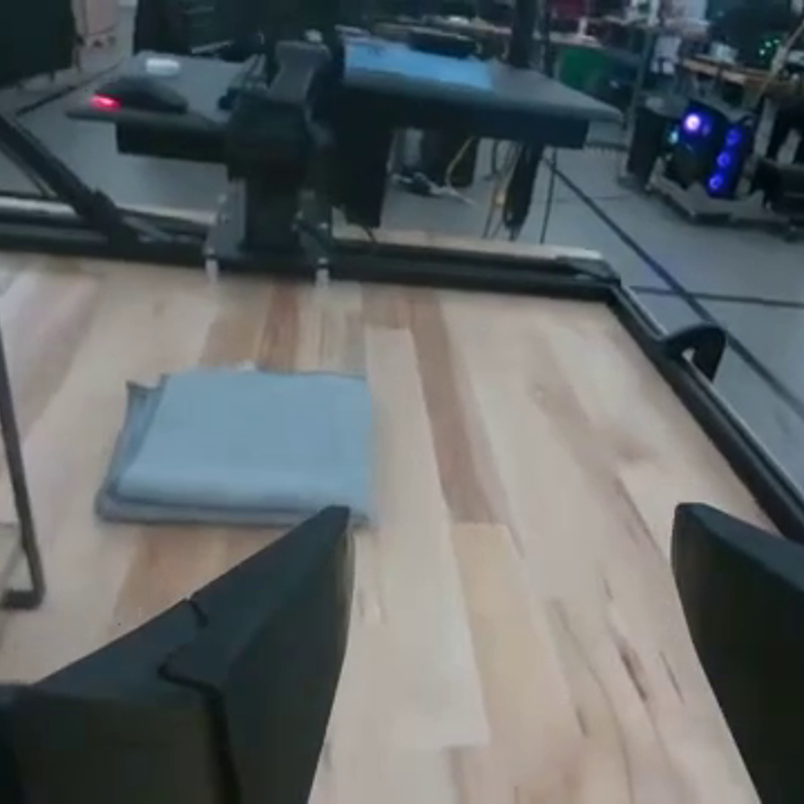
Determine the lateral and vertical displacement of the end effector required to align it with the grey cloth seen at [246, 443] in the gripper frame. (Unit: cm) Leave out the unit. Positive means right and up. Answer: -13.5, -12.5
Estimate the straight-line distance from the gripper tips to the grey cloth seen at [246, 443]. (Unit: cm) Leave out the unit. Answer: 37.0
